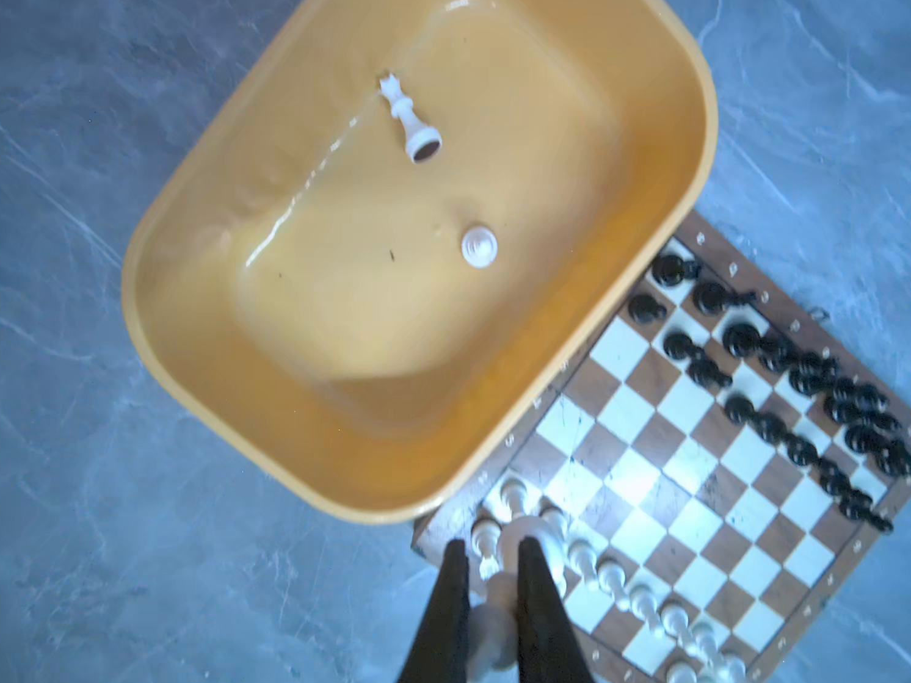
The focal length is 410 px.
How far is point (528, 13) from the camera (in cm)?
21.5
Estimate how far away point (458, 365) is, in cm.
23.9
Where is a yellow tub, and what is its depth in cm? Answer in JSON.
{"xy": [360, 357], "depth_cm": 23.4}
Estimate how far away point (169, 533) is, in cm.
24.3
